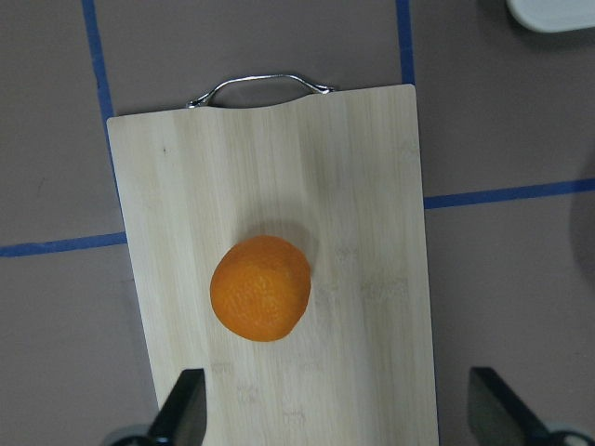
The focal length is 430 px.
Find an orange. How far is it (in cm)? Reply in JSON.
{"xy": [261, 279], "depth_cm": 28.5}
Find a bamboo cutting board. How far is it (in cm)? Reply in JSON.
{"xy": [317, 171], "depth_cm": 34.2}
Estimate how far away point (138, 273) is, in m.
0.364
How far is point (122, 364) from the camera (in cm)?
38.7
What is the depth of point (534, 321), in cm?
36.7
